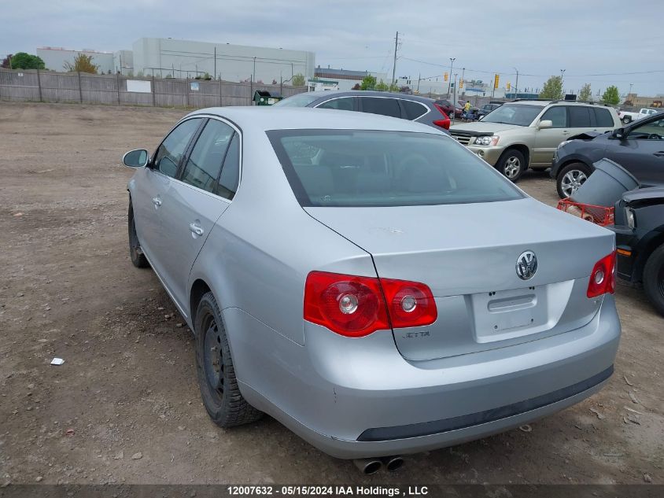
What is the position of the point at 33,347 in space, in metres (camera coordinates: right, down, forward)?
(-2.08, 0.69, 3.86)

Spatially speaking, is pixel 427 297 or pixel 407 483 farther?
pixel 407 483

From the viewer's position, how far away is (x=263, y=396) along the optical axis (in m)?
2.45

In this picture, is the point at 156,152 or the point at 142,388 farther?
the point at 156,152

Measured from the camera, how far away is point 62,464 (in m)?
2.70

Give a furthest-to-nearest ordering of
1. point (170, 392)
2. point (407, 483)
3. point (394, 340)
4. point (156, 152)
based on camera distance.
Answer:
point (156, 152) > point (170, 392) > point (407, 483) > point (394, 340)

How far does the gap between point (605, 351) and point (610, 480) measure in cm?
70

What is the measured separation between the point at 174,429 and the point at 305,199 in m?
1.48

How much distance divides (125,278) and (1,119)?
2328cm

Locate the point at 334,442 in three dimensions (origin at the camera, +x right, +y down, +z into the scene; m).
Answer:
(0.01, 0.74, 2.13)

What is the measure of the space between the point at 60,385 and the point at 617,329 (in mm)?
3182

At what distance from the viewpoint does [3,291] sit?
4.81 metres

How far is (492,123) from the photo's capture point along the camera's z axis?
12588mm

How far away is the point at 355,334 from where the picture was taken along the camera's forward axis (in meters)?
2.07

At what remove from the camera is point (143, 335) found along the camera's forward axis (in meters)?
4.13

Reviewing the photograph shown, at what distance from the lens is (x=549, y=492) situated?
8.72 feet

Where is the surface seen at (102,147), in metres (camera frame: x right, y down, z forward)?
(-6.75, -2.99, 16.29)

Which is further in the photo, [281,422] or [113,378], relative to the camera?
[113,378]

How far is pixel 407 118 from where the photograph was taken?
10813 mm

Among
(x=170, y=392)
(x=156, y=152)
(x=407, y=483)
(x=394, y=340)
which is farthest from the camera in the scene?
(x=156, y=152)

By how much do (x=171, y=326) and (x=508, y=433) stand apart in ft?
8.44

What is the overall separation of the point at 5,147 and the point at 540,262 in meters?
15.8

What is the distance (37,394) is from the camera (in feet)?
10.8
